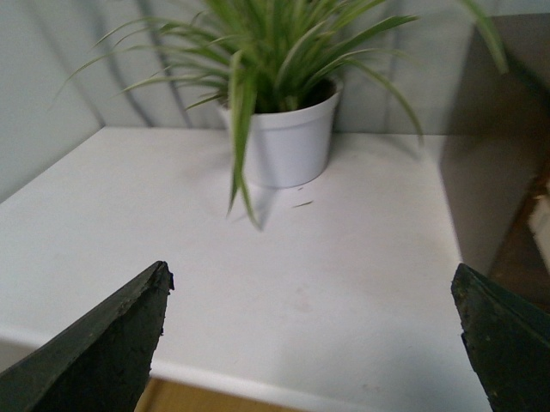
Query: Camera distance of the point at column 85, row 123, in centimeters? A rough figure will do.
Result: 77 centimeters
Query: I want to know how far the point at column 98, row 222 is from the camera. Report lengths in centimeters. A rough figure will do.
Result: 53 centimeters
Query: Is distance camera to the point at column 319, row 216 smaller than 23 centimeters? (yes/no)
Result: No
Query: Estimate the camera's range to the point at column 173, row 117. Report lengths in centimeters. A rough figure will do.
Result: 74 centimeters
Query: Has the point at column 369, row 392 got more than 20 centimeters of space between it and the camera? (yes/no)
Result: Yes
